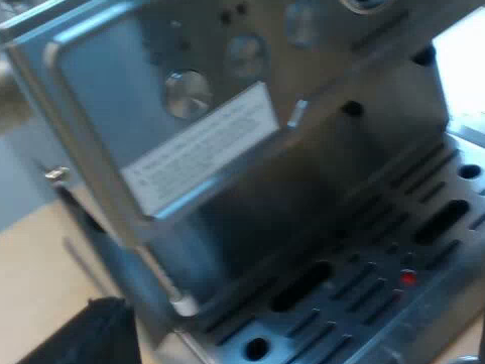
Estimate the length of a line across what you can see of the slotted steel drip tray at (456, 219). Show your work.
Physical size ~ 12.9 cm
Edge pixels: (339, 212), (446, 343)
Apparent size = sqrt((446 - 339)**2 + (343 - 212)**2) = 169 px
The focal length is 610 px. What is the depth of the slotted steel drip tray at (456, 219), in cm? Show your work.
Distance = focal length * physical size / apparent size = 610 * 12.9 / 169 = 46.6 cm
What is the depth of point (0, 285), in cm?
59.5
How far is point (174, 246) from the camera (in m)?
0.403
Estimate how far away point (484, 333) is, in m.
0.120
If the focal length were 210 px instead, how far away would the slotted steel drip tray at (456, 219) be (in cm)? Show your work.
Distance = focal length * physical size / apparent size = 210 * 12.9 / 169 = 16.0 cm
